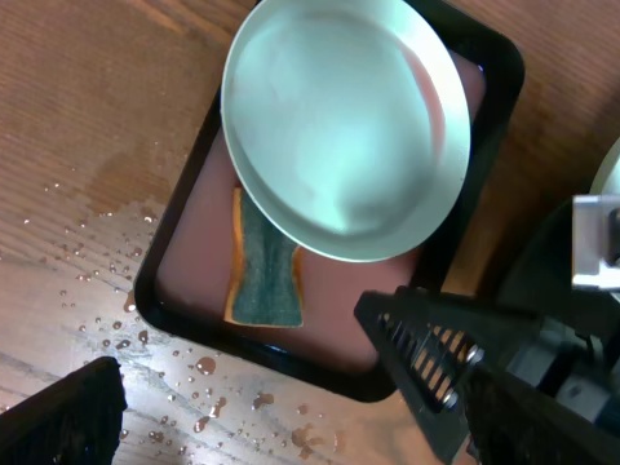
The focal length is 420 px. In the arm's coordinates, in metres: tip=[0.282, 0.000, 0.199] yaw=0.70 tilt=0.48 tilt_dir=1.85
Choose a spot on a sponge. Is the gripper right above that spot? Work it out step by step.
Sponge: pixel (264, 299)
Spot straight below the gripper: (234, 276)
Error right in the picture: about 0.019 m
Error up in the picture: about -0.013 m
Picture right, in the arm's axes = (cos(yaw), sin(yaw)) = (cos(0.70), sin(0.70)) = (0.765, 0.644)
Picture up, in the arm's axes = (-sin(yaw), cos(yaw)) = (-0.644, 0.765)
Move = error right * picture right + error up * picture up = 0.019 * (0.765, 0.644) + (-0.013) * (-0.644, 0.765) = (0.023, 0.002) m
Target = tip + move = (0.282, 0.000) + (0.023, 0.002) = (0.305, 0.002) m
Length of the move = sqrt(0.023^2 + 0.002^2) = 0.023 m
Lined up (within 0.02 m)? 0.023 >= 0.02, so no
